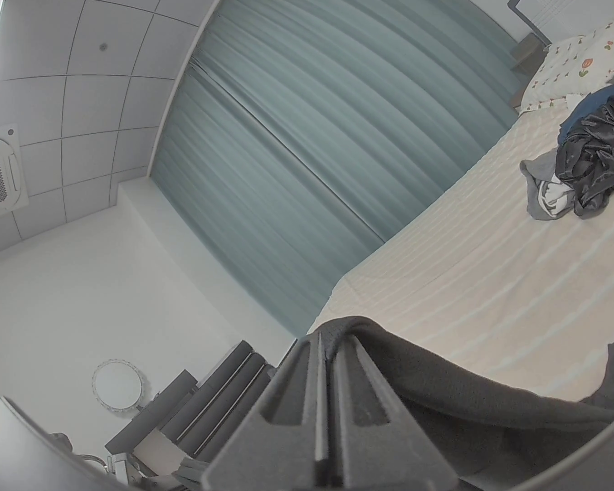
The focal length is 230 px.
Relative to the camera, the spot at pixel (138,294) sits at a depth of 230.3 cm.
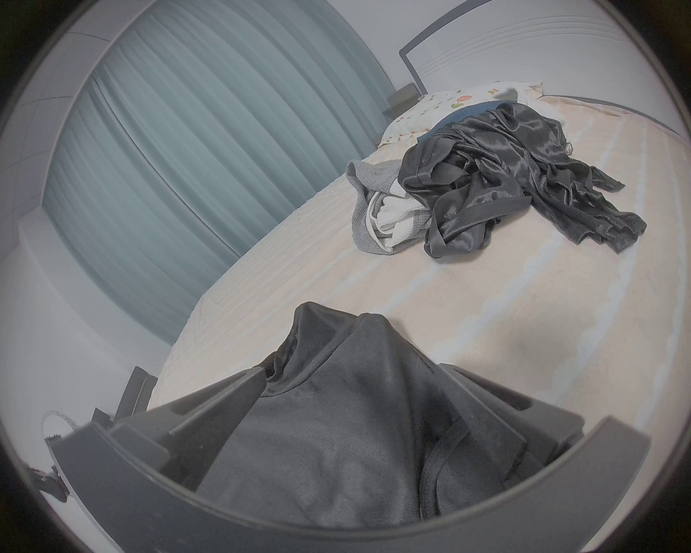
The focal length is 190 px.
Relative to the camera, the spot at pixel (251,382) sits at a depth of 7.6 cm.
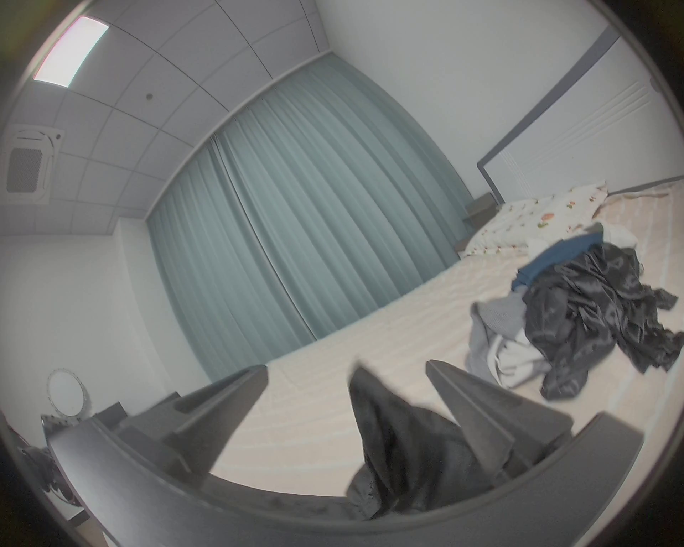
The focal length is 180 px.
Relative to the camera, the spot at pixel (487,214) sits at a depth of 102.0 cm.
